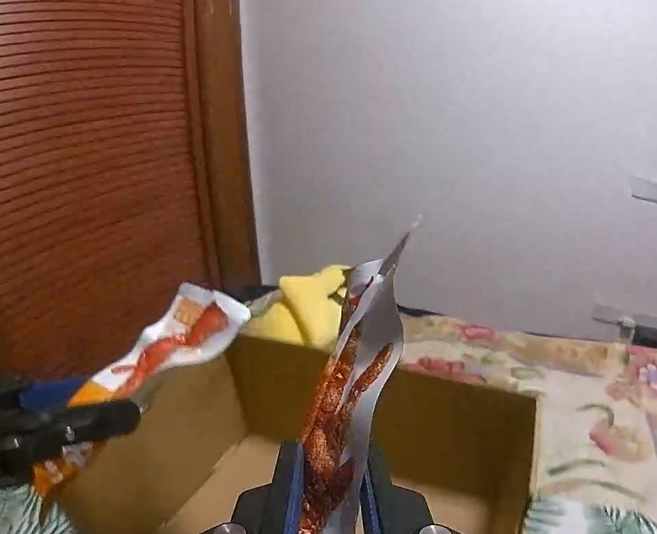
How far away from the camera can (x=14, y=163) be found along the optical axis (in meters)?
0.655

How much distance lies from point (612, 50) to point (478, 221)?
1.060 meters

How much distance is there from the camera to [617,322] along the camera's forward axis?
166.1cm

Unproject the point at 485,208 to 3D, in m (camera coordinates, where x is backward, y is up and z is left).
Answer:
(-1.825, 0.288, -0.710)

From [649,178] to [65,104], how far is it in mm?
2053

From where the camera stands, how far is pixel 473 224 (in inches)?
73.75

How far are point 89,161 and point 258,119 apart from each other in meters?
1.472

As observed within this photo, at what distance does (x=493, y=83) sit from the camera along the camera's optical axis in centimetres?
162.7

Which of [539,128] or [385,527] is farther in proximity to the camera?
[539,128]

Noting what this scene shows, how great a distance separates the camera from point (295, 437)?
412mm

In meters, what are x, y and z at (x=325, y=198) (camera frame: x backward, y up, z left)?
(-2.169, 0.356, 0.018)

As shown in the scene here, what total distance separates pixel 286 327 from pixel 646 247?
1646mm

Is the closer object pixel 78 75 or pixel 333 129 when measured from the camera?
pixel 78 75

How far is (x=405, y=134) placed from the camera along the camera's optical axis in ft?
6.179

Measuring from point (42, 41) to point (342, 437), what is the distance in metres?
0.985

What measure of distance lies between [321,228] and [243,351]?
1.851 metres

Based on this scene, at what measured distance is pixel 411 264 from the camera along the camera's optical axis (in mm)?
2075

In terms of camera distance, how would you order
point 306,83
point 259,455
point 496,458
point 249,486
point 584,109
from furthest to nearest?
point 306,83 > point 584,109 > point 259,455 > point 249,486 > point 496,458

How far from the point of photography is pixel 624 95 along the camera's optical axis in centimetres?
136.8

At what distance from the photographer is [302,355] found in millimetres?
378

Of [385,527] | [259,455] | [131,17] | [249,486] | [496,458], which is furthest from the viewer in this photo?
[131,17]

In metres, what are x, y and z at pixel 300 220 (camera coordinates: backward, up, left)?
(-2.276, 0.254, 0.150)
